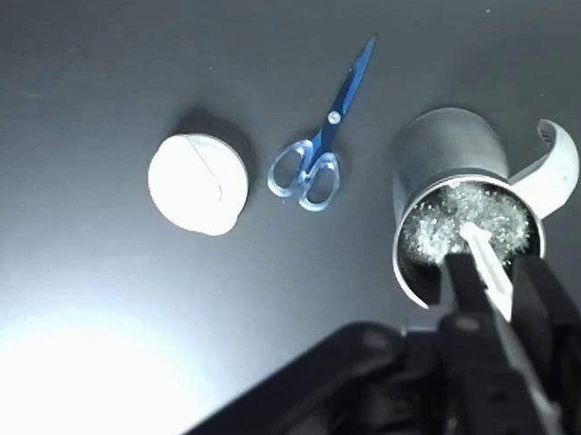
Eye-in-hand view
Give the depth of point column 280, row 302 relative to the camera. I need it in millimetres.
639 mm
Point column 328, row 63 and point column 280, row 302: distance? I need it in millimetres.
234 mm
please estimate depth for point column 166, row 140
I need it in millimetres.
602 mm
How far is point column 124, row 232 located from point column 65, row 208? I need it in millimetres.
57 mm
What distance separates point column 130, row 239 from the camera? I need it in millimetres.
640 mm
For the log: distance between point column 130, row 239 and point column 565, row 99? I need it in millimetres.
418 mm
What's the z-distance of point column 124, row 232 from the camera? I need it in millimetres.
638 mm
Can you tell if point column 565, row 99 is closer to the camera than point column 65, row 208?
Yes
